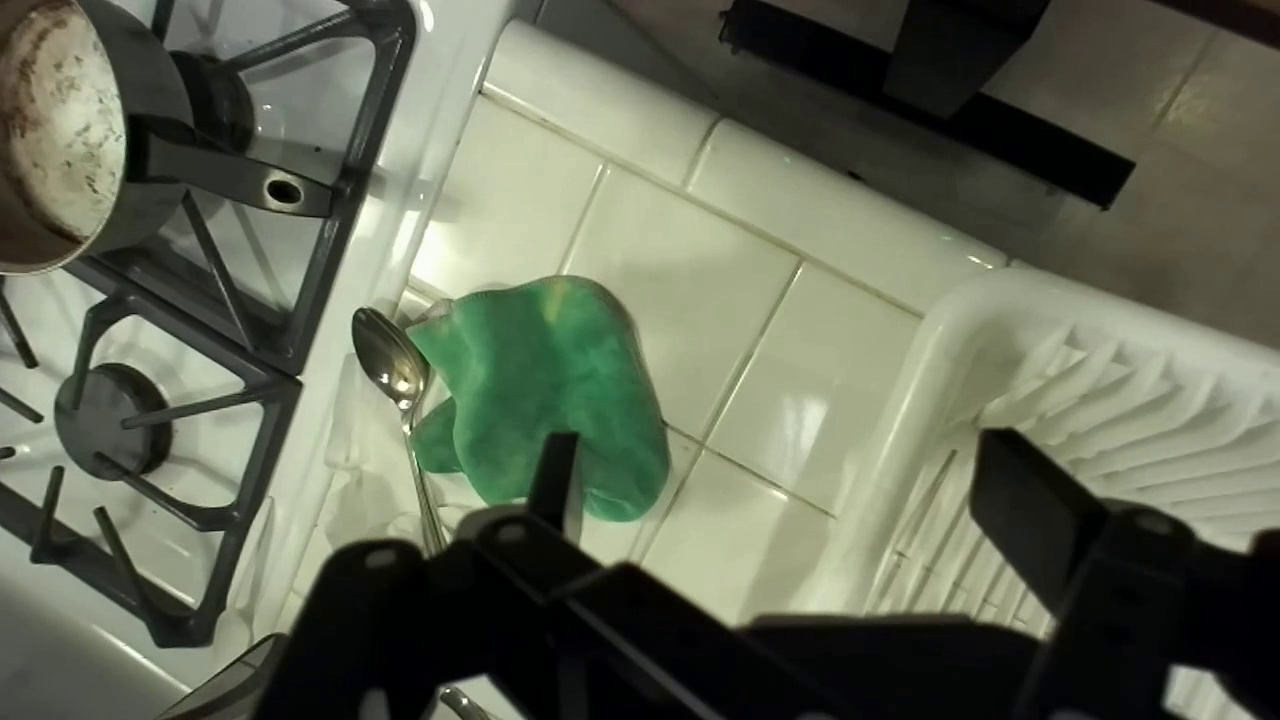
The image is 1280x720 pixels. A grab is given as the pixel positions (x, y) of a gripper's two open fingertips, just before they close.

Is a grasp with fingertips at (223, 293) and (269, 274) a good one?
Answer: Yes

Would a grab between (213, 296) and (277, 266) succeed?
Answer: Yes

